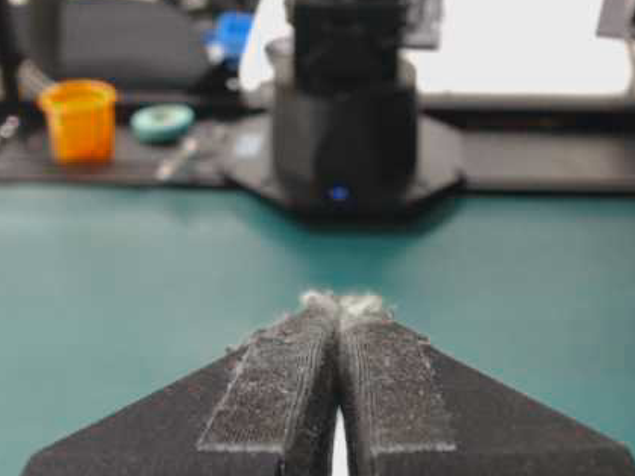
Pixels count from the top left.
Estimate the camera's range to point x=438, y=79. (Unit: centimetres) Answer in JSON.

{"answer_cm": 104.5}

Depth of point x=231, y=115 from the viewer in centimetres? Answer in JSON.

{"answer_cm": 98.9}

What's the camera depth reading for point x=32, y=434 in centimetres? Answer in JSON.

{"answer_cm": 9.2}

depth check: point x=397, y=416 beyond point x=18, y=81? Answer in JSON.

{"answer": false}

Which sits closer to the camera, point x=344, y=134 or point x=82, y=326, in this frame? Answer in JSON.

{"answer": "point x=82, y=326"}

Measure point x=82, y=326 to point x=18, y=81, straight line. (Unit: centimetres) Answer in JSON.

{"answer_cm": 42.7}

Taking depth into account, what's the distance between point x=438, y=79 and point x=344, y=134 in centimetres? Answer in JSON.

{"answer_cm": 29.1}

